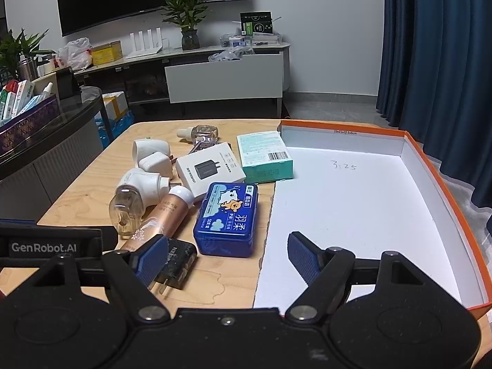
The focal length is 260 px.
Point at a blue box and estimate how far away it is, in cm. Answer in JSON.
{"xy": [226, 220], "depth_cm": 24.5}
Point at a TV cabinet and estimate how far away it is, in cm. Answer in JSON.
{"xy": [212, 71], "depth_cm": 122.4}
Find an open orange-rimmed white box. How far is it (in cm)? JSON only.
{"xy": [358, 209], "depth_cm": 29.1}
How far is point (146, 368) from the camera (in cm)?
3.8
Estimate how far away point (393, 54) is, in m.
1.233
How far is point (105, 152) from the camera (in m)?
0.482
